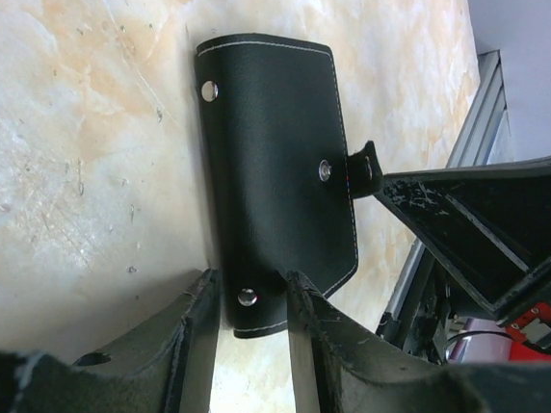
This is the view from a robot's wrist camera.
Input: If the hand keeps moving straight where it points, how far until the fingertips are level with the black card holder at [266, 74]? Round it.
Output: Approx. 2 inches
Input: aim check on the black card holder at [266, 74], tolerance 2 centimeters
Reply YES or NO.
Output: NO
